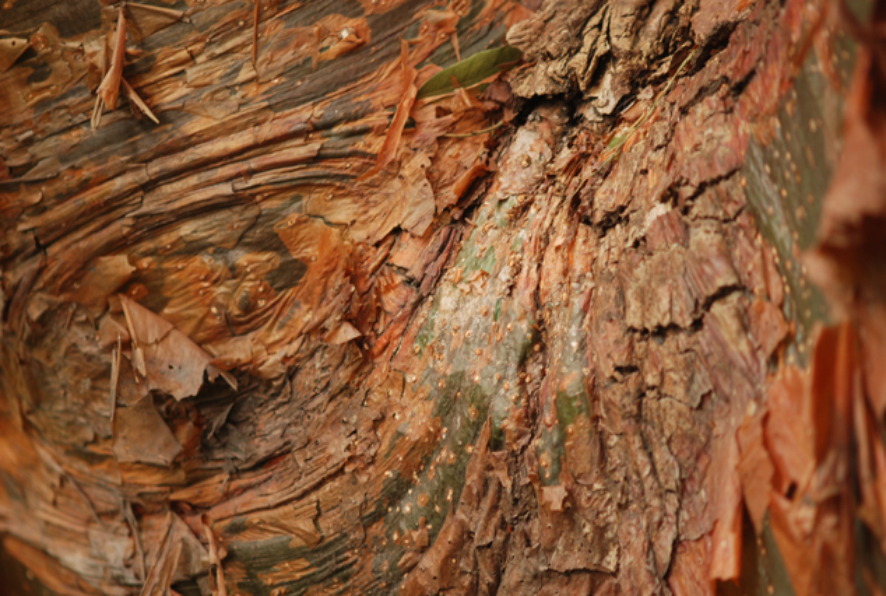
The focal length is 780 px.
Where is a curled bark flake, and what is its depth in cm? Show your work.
Position in the image: (400, 114)
Opposite edges: (373, 175), (408, 44)
Span in the image = √((408 − 373)² + (175 − 44)²) = 136 px
Real span ≈ 6.2 cm
Depth = focal length × real span / span in the image = 780 × 6.2 / 136 = 35.6 cm
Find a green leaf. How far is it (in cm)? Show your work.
Position in the image: (470, 70)
Opposite edges: (417, 95), (519, 51)
Span in the image = √((519 − 417)² + (95 − 51)²) = 111 px
Real span ≈ 5.0 cm
Depth = focal length × real span / span in the image = 780 × 5.0 / 111 = 35.1 cm
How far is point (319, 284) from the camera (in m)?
0.36
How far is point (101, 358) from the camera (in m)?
0.37
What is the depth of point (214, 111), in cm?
35.6
